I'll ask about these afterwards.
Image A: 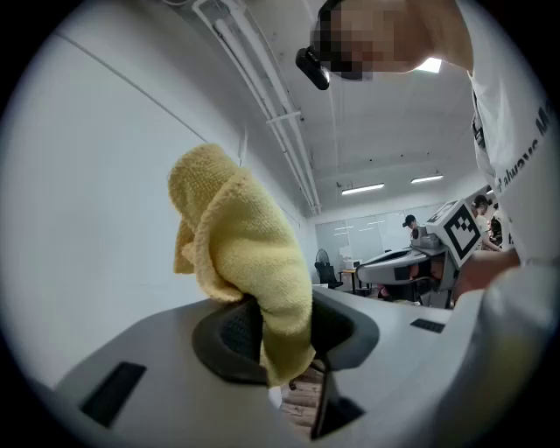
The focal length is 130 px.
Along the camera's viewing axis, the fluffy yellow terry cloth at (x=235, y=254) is 6.7 cm out.
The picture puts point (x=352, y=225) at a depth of 418.3 cm.
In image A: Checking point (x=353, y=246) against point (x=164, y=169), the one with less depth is point (x=164, y=169).
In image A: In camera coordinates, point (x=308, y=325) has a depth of 7.3 cm.
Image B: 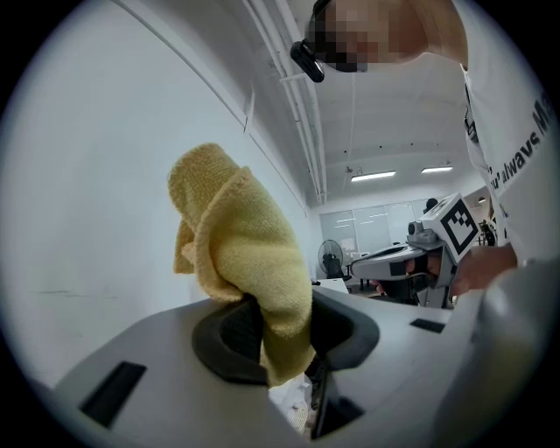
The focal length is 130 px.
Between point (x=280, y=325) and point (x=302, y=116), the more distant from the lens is point (x=302, y=116).
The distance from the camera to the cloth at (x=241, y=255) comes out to 7.4 cm.
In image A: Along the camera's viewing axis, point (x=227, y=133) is 102.8 cm out.
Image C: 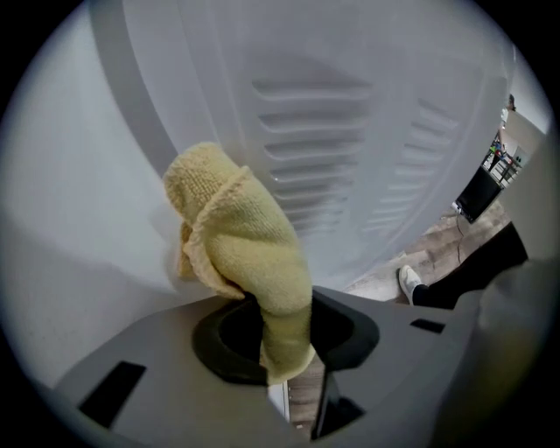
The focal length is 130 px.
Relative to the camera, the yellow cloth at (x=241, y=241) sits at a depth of 6.2 cm.
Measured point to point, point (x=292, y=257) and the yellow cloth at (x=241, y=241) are 2.8 cm apart.
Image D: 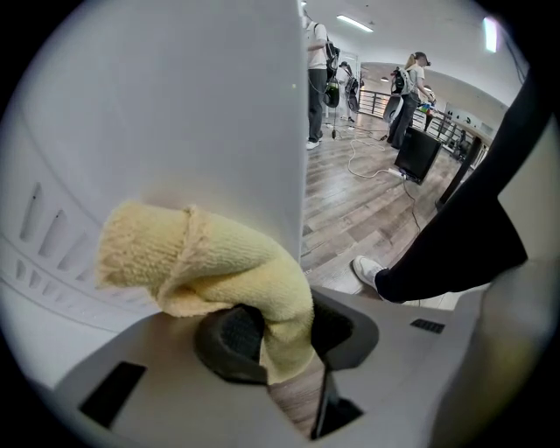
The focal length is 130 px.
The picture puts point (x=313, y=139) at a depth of 147.7 cm.
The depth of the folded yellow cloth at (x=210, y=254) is 5.0 cm.
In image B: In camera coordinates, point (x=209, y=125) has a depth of 48.6 cm.
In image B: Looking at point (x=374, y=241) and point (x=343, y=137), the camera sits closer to point (x=343, y=137).
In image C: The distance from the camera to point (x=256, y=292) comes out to 6.4 cm.
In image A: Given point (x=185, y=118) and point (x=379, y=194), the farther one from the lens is point (x=379, y=194).
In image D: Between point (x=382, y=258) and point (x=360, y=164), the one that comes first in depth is point (x=382, y=258).
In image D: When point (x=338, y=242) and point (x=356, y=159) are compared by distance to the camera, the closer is point (x=338, y=242).
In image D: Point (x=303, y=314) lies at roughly 6.8 cm from the camera.
